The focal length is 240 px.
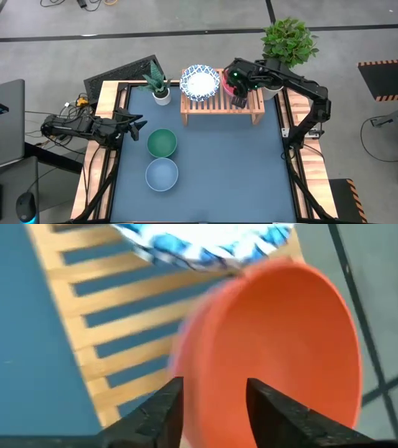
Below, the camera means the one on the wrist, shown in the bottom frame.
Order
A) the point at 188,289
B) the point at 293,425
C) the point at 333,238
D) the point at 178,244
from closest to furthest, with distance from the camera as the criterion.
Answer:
1. the point at 293,425
2. the point at 178,244
3. the point at 188,289
4. the point at 333,238

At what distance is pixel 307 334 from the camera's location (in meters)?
0.194

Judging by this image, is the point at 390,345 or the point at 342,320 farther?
the point at 390,345

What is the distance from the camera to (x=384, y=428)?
55.03 inches

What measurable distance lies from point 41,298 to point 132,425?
11.94 inches

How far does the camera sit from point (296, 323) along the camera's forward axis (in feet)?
0.631

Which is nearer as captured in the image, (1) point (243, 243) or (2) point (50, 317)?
(1) point (243, 243)

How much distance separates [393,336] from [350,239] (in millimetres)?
636

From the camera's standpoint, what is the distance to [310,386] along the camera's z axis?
0.196 m

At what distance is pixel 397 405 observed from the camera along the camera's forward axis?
4.747ft

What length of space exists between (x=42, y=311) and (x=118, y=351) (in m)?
0.159

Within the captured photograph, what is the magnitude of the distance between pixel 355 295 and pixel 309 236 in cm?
43.7

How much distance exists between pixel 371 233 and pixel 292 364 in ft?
5.653

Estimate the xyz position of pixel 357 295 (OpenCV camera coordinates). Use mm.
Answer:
(908, -229, 1416)

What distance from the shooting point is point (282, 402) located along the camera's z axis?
79 mm

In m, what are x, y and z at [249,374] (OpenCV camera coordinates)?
(0.041, 0.031, 0.197)

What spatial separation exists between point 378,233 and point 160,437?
75.43 inches

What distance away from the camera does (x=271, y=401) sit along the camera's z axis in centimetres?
7.9

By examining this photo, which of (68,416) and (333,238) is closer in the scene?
(68,416)

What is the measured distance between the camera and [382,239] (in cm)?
151.6

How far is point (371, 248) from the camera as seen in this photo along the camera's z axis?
1480 millimetres

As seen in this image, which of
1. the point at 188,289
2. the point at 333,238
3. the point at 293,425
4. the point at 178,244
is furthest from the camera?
the point at 333,238

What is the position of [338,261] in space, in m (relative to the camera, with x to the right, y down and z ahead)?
(0.784, -0.418, 1.391)
